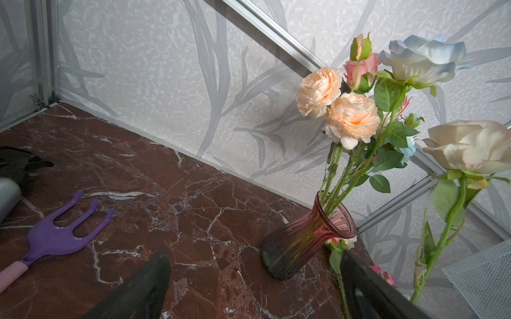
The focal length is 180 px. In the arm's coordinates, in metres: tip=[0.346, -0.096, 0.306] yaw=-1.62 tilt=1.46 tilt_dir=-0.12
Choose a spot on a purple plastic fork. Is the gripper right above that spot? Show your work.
Purple plastic fork: pixel (64, 229)
Where the gripper would land: below the picture
Error right in the picture ≈ -0.173 m
Error up in the picture ≈ 0.124 m
Picture right, in the arm's axes = (cos(yaw), sin(yaw)) = (cos(-1.62), sin(-1.62)) = (-0.049, -0.999)
Picture up, in the arm's axes = (-sin(yaw), cos(yaw)) = (0.999, -0.049)
Move = error right × picture right + error up × picture up = -0.173 × (-0.049, -0.999) + 0.124 × (0.999, -0.049) = (0.132, 0.167) m
New position = tip + move = (0.346, -0.096) + (0.132, 0.167) = (0.478, 0.071) m
Length of the move = √(0.132² + 0.167²) = 0.213 m
Lined up (within 0.02 m)? 0.213 ≥ 0.02, so no
